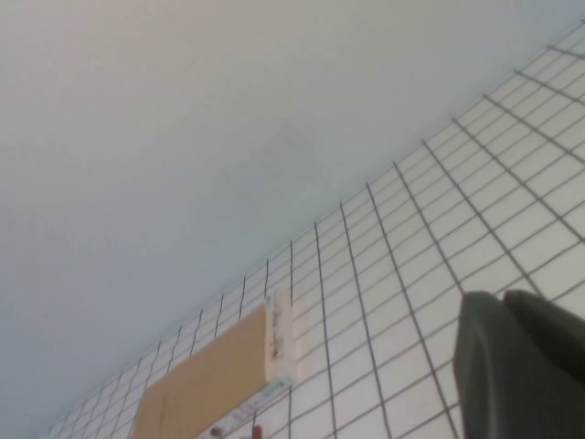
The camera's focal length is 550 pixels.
Tell me the distance between the camera and the spot at pixel <207, 397>. Answer in a sentence. The range from the camera to the spot at pixel <207, 397> is 59.3 centimeters.
Taking 30 centimeters as the threshold, is the spot at pixel <340, 27> beyond it from the camera? (Y/N) Y
Can you tell me whether the spot at pixel <237, 20> or the spot at pixel <196, 347> is closer to the camera? Answer in a sentence. Between the spot at pixel <237, 20> and the spot at pixel <196, 347>, the one closer to the camera is the spot at pixel <237, 20>.
